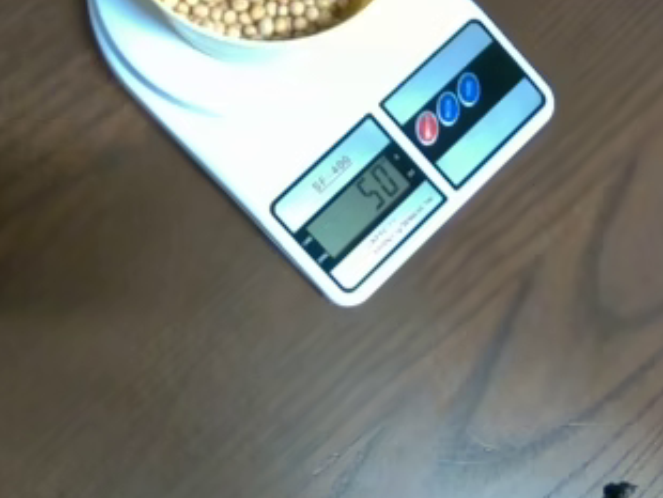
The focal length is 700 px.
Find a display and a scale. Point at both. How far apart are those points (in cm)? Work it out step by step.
Display: pixel (377, 189), depth ≈ 32.8 cm
Scale: pixel (353, 139), depth ≈ 32.7 cm
Offset across the image ≈ 2.6 cm
Depth offset = 32.8 - 32.7 = 0.1 cm
Distance = √(offset across the image² + depth offset²) = √(2.6² + 0.1²) = 2.6 cm
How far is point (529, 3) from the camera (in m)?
0.37
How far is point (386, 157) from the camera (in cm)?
32.9
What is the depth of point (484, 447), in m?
0.33
